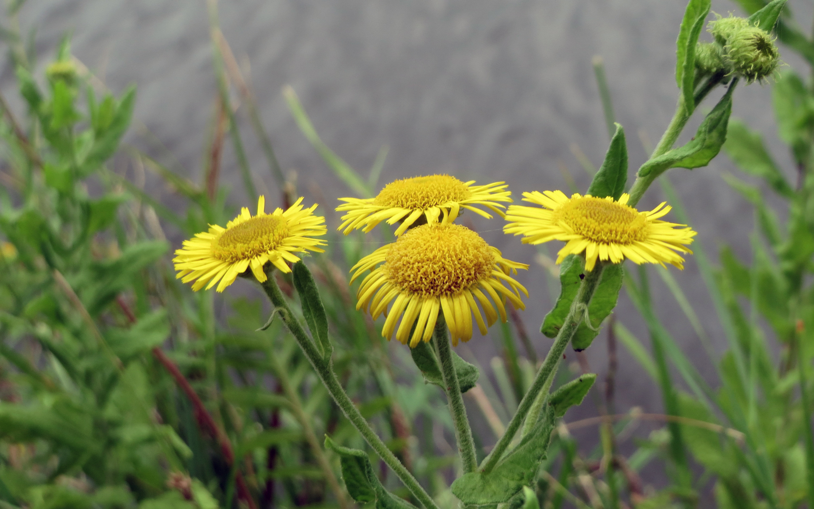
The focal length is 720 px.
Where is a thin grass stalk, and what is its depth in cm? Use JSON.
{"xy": [667, 389], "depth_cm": 15.8}
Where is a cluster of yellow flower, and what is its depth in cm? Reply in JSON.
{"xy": [434, 248], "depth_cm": 8.6}
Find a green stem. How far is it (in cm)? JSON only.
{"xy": [547, 363], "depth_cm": 8.4}
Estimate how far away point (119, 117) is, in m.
0.17
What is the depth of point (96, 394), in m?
0.17
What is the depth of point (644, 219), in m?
0.08
